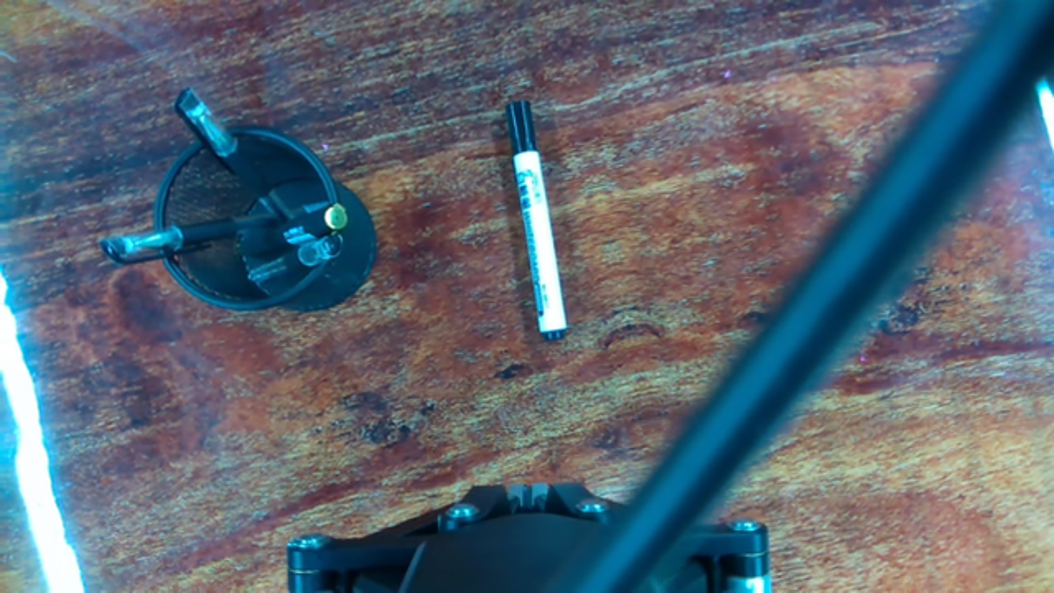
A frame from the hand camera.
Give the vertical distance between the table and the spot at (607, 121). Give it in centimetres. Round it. 0 centimetres
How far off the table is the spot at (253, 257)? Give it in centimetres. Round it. 3 centimetres
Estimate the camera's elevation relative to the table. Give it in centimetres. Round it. 46 centimetres
